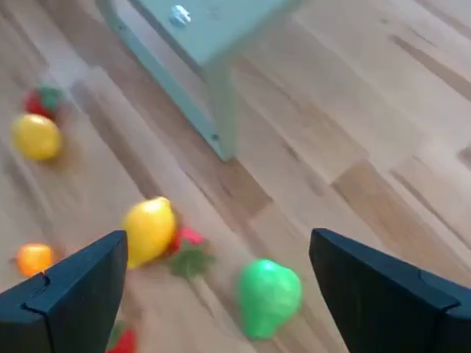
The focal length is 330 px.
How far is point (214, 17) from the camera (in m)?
0.16
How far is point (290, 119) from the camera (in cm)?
29.9
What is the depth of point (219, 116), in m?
0.21
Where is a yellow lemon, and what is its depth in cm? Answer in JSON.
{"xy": [148, 227], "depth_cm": 26.2}
